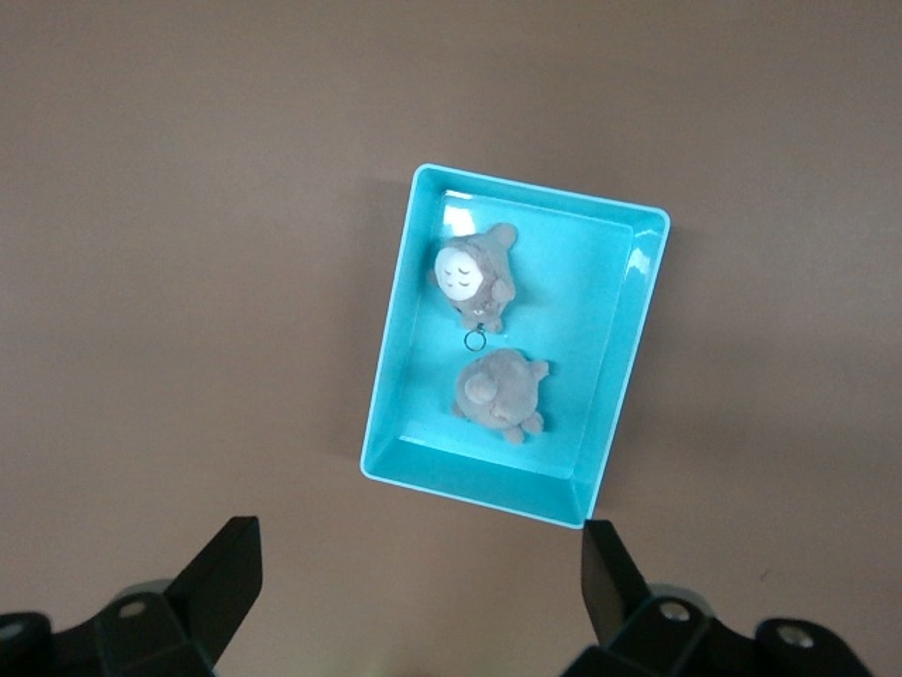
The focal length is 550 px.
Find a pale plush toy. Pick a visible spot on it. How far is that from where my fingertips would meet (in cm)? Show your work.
Where the fingertips would meet: at (421, 551), depth ~ 16.4 cm
Pale plush toy: at (499, 384), depth ~ 56.6 cm
Ahead = object depth - fingertip depth = 56.6 - 16.4 = 40.2 cm
Right of the fingertips ~ 5.6 cm
Down from the fingertips ~ -2.1 cm
Total distance = sqrt(ahead**2 + right**2 + down**2) = sqrt(40.2**2 + 5.6**2 + (-2.1)**2) = 40.6 cm
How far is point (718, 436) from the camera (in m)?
0.622
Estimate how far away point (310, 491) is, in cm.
69.1
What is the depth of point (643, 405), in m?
0.627
